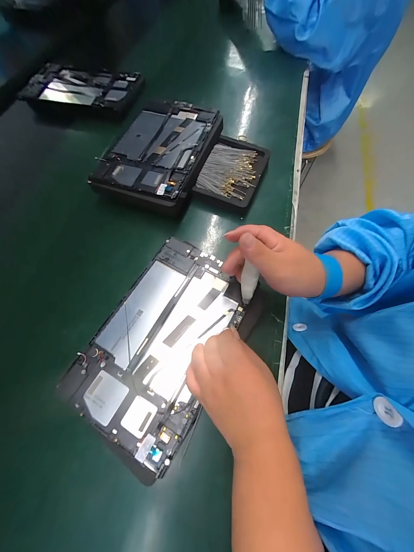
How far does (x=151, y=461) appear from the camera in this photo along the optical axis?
0.212 meters

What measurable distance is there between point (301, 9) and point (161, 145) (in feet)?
1.773

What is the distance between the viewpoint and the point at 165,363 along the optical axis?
0.828 feet

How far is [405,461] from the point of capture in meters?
0.143

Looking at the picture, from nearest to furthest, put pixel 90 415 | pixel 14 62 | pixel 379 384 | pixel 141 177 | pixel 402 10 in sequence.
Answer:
pixel 379 384 < pixel 90 415 < pixel 141 177 < pixel 402 10 < pixel 14 62

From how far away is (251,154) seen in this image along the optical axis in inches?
16.02

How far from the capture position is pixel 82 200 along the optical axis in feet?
1.843

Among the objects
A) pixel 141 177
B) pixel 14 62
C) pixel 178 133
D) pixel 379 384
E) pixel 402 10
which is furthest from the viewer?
pixel 14 62

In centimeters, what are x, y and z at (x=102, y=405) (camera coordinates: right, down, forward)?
(-11.5, 14.3, 23.4)

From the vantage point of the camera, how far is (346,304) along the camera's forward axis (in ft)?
0.803

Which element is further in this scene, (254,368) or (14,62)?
(14,62)

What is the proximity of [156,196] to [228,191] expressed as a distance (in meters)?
0.127

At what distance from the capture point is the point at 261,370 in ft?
0.686

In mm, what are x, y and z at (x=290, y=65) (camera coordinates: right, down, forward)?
(229, -575, 580)

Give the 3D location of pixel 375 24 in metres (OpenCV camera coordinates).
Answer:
(0.440, -0.656, 0.554)

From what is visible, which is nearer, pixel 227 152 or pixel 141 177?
pixel 141 177

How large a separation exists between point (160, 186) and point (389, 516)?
394 mm

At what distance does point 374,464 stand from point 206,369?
0.144m

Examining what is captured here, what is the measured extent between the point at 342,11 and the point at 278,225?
617 mm

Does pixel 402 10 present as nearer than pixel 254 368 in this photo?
No

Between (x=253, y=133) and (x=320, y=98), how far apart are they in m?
0.492

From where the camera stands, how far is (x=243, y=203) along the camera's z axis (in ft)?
1.178

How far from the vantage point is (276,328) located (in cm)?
29.4
